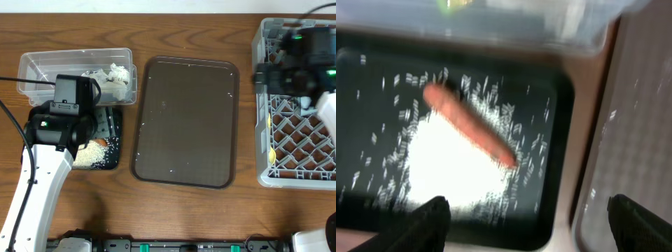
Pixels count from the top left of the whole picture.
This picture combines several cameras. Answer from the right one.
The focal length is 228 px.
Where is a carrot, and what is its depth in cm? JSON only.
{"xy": [467, 126], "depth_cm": 23.0}
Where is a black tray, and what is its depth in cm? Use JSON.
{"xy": [343, 120], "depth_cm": 24.5}
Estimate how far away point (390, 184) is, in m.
0.249
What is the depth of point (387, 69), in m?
0.247
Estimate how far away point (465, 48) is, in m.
0.254
